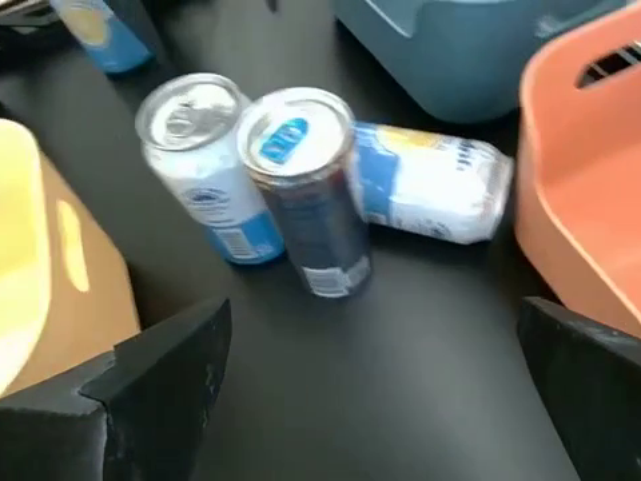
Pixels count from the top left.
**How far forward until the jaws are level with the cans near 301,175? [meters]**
0.086 m

